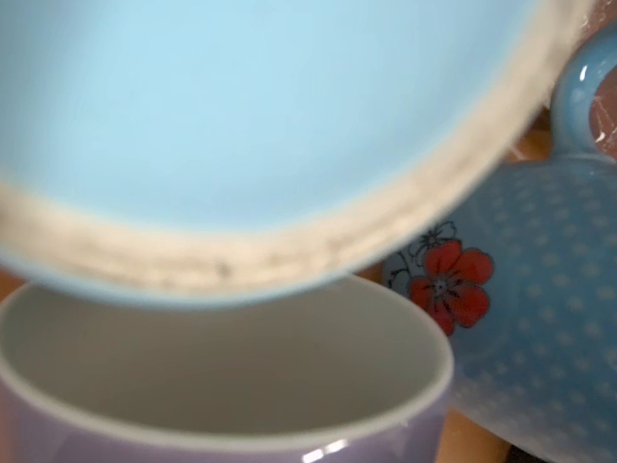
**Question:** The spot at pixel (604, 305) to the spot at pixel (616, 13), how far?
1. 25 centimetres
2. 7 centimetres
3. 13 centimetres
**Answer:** 3.

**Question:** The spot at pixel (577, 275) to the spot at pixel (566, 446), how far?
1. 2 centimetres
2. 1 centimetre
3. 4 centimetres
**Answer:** 3.

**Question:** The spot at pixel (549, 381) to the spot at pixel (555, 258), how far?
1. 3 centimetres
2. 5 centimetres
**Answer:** 1.

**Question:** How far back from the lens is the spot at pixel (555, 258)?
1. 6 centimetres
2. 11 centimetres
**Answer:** 2.

